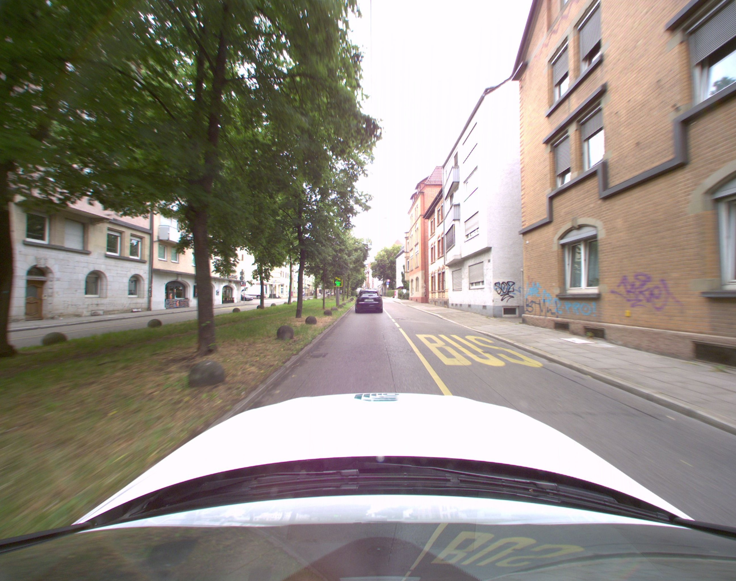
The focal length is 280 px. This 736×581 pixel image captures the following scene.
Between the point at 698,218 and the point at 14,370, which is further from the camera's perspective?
the point at 698,218

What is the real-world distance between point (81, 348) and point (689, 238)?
1403 centimetres

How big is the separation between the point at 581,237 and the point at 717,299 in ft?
12.9

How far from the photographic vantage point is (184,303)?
27.4 m

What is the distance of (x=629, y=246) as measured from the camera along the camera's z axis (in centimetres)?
699

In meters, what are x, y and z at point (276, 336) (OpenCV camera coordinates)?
(-2.93, 1.43, 8.36)

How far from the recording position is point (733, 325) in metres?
4.97

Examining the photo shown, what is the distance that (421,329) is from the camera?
10.9 meters

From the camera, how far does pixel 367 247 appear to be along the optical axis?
35.0 metres

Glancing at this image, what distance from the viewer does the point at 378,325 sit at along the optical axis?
1232cm

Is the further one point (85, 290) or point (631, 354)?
point (85, 290)

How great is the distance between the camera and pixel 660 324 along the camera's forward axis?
20.5 feet

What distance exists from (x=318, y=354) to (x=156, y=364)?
318cm

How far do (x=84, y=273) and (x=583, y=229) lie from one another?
2677 centimetres

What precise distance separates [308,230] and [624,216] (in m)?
12.5

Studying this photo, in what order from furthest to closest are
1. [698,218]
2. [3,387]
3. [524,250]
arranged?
[524,250]
[698,218]
[3,387]

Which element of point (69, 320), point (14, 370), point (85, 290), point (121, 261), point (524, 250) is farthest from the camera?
point (121, 261)

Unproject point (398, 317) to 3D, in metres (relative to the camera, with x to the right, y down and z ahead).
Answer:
(1.51, 1.67, 16.49)

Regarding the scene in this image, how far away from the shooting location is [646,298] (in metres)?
6.55

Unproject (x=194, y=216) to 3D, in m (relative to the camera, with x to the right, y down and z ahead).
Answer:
(-3.82, -1.52, 5.88)

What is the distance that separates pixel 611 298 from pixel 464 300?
11.9 meters

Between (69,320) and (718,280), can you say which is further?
(69,320)

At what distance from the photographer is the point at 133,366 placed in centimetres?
498
